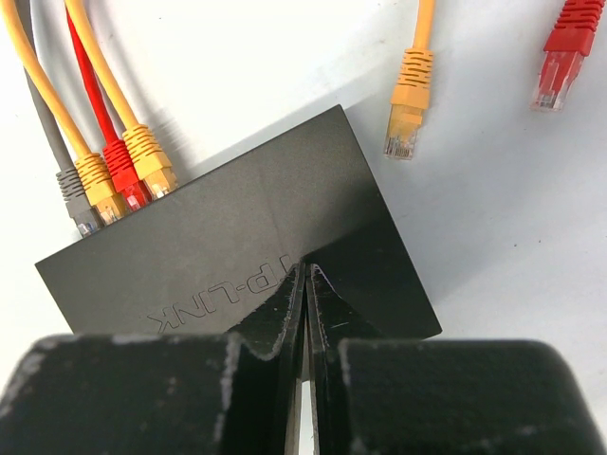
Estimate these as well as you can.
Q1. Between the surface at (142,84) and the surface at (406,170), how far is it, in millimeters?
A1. Roughly 127 mm.

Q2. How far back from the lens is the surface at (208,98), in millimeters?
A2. The camera is 168 mm from the surface at (208,98).

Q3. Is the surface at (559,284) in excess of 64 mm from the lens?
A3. yep

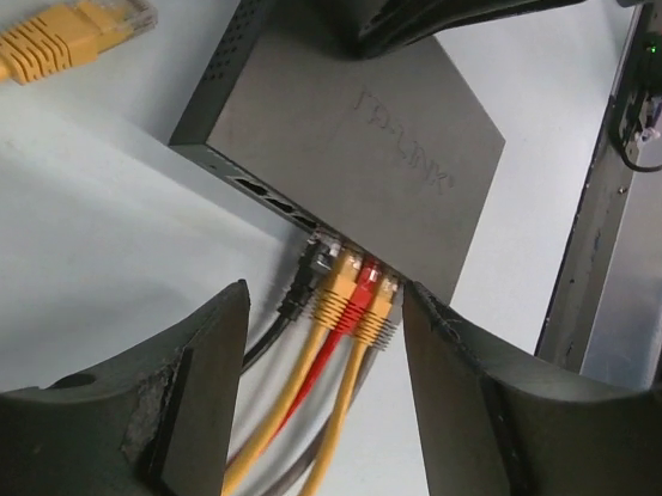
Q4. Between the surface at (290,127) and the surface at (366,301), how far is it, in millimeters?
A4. Roughly 88 mm.

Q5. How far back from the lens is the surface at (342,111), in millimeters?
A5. The camera is 173 mm from the surface at (342,111).

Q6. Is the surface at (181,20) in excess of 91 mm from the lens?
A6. yep

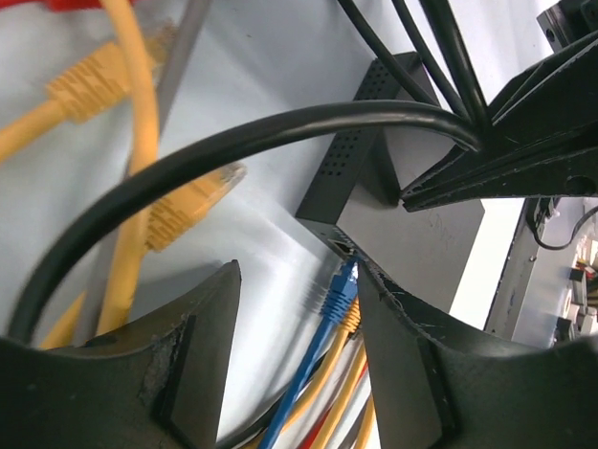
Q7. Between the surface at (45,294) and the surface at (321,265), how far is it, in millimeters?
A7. Roughly 138 mm.

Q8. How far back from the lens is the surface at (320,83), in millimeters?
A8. The camera is 182 mm from the surface at (320,83).

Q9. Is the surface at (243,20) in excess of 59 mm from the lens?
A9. yep

